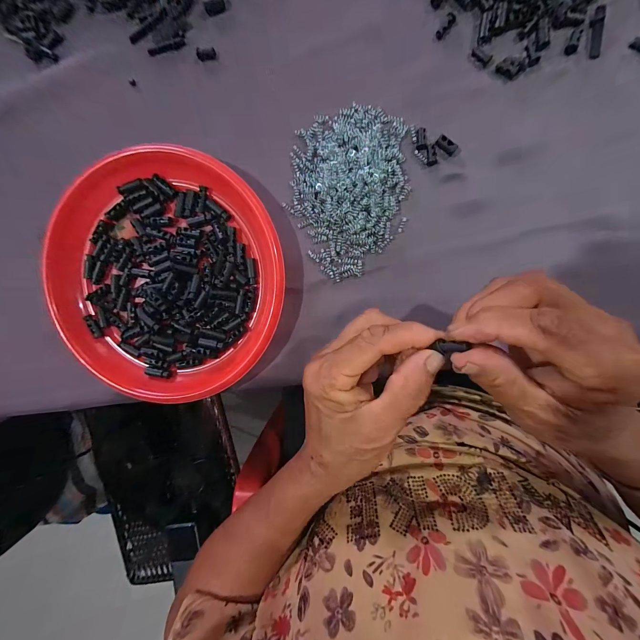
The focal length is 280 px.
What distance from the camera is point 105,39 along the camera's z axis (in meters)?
0.26

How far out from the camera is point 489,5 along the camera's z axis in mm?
223

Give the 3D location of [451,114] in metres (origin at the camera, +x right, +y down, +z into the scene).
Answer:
(0.114, -0.178, 0.240)

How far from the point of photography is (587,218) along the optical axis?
0.23 m

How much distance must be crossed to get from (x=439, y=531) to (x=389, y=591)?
50mm

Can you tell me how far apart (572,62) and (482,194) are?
0.12 m

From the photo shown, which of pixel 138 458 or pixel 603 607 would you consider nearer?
pixel 603 607

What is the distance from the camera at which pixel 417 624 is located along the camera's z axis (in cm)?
14.6

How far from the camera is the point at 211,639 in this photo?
192mm

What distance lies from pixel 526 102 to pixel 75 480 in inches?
36.48

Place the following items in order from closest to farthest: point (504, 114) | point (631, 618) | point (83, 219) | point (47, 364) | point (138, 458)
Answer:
point (631, 618) → point (504, 114) → point (83, 219) → point (138, 458) → point (47, 364)

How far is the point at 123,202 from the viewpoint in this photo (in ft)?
0.88

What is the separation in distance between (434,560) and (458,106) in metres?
0.34

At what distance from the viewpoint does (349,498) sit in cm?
22.9

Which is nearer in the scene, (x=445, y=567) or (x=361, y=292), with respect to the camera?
(x=445, y=567)

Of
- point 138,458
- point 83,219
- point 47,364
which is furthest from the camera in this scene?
point 47,364

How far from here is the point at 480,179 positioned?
241mm

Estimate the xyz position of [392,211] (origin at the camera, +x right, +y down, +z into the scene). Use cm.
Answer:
(6.5, -9.7, 24.9)

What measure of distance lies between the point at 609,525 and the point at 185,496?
53.3 cm

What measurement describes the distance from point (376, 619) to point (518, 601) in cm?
7.9

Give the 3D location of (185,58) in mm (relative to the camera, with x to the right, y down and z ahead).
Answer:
(-125, -244, 259)

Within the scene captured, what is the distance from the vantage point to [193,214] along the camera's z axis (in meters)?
0.26

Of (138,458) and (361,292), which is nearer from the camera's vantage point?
(361,292)
